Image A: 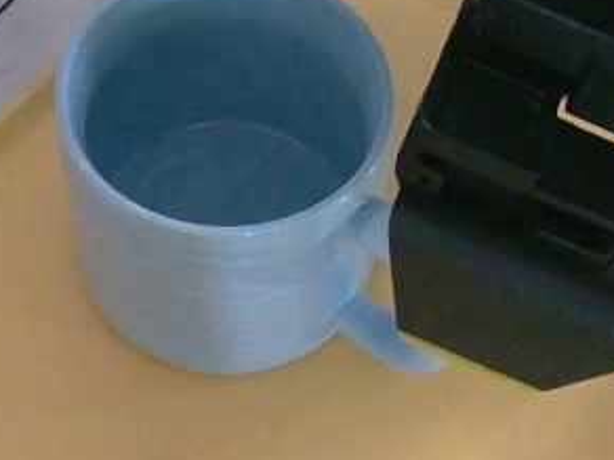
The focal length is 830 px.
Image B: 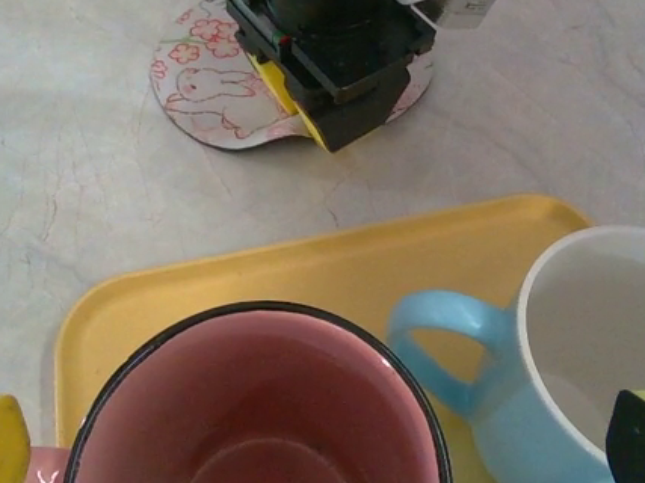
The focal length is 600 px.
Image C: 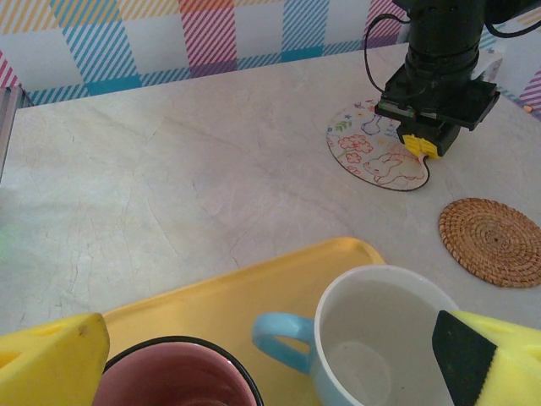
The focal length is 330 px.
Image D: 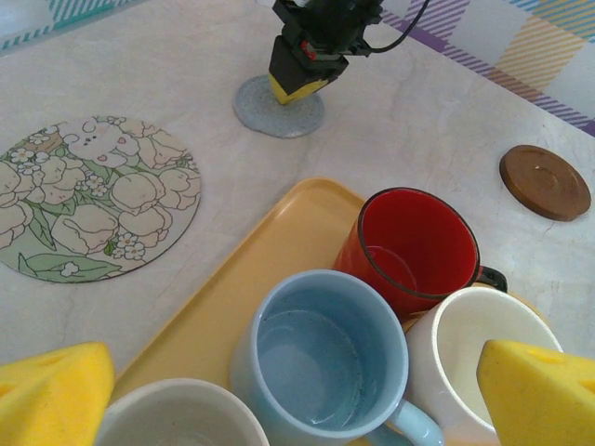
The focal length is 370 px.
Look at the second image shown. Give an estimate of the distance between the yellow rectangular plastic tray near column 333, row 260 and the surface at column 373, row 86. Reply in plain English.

Roughly 9.0 centimeters.

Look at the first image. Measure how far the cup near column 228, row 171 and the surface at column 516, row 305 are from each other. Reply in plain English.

Approximately 16.2 centimeters.

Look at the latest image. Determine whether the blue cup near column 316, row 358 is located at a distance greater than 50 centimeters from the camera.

Nope

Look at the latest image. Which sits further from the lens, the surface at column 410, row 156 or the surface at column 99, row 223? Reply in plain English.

The surface at column 410, row 156, by depth.

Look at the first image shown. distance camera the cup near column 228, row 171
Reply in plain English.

That's 30.2 centimeters.

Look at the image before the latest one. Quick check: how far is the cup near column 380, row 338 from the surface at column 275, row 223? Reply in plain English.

~15.1 centimeters

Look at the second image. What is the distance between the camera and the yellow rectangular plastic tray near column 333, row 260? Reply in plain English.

It's 30.1 centimeters away.

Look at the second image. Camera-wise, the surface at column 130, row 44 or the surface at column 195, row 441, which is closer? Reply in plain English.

The surface at column 195, row 441, it seems.

